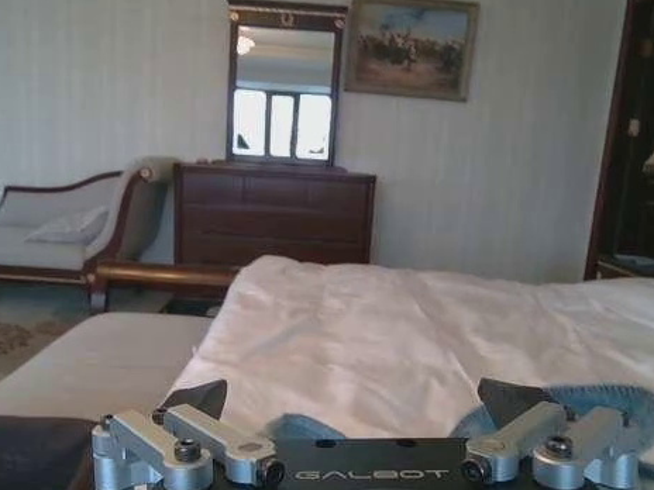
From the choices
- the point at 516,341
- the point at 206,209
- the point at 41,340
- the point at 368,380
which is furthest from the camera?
the point at 206,209

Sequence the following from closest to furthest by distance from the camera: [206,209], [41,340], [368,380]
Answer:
[368,380] → [41,340] → [206,209]

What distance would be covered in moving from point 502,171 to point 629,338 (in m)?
2.66

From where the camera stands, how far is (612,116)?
3.65m

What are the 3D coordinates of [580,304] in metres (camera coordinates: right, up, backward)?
(0.730, -0.173, -1.597)

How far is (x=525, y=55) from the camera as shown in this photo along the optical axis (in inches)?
143.98

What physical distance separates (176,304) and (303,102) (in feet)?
4.95

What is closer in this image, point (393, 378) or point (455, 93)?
point (393, 378)

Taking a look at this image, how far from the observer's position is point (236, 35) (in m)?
3.49

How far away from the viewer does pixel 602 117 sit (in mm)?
3741

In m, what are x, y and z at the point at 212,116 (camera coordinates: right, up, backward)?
(-0.742, 0.831, -3.612)

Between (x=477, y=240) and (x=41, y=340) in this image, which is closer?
(x=41, y=340)

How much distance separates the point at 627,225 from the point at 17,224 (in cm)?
394.8

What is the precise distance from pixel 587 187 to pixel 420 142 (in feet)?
3.92

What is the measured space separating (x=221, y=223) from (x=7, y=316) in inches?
49.17

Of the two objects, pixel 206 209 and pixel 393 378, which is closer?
pixel 393 378

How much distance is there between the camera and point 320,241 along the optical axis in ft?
10.73

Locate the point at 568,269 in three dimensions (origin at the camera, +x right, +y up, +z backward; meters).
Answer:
(1.691, -0.174, -3.883)

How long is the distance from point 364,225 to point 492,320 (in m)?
2.01

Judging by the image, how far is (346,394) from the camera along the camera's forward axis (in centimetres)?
79.3

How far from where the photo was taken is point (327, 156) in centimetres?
364.1

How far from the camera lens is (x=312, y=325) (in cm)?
115.0

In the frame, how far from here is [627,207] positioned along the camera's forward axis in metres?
3.65
